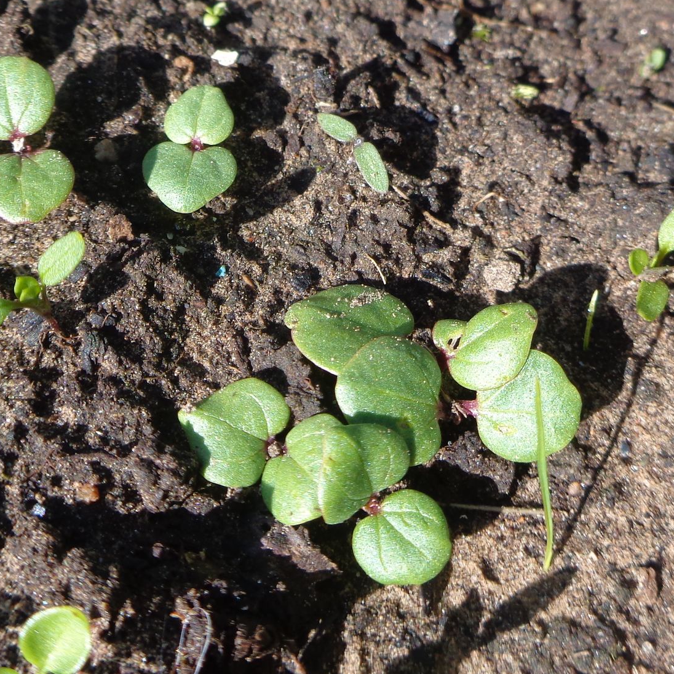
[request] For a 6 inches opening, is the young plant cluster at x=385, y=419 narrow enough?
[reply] yes
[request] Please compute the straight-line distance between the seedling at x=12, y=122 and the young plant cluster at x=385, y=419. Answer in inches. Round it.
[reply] 3
